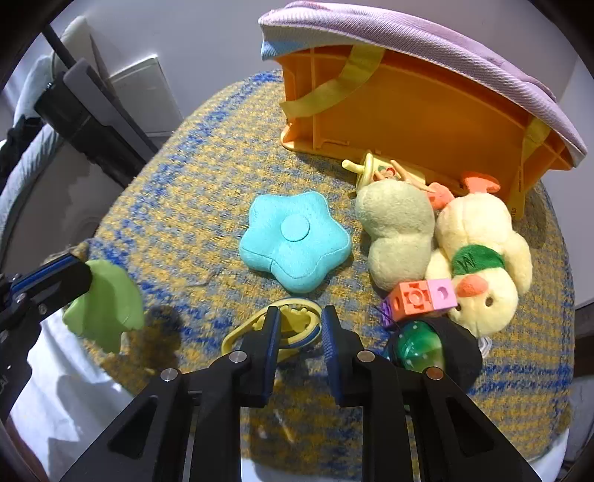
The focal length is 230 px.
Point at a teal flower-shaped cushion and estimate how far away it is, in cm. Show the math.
Pixel: (293, 240)
Endpoints: (250, 209), (340, 263)
Span in pixels = √((340 − 250)² + (263 − 209)²) = 105 px
Physical span ≈ 7.9 cm
Distance from the camera = focal length × physical span ÷ span in pixels = 230 × 7.9 ÷ 105 = 17.3 cm
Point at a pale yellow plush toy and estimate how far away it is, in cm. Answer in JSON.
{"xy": [392, 210], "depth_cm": 14.0}
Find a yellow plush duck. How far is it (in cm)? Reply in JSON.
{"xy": [485, 258], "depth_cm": 11.9}
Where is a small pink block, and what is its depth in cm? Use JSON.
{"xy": [442, 293], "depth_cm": 12.6}
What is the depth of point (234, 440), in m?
0.045
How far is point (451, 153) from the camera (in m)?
0.164
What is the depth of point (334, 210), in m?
0.190
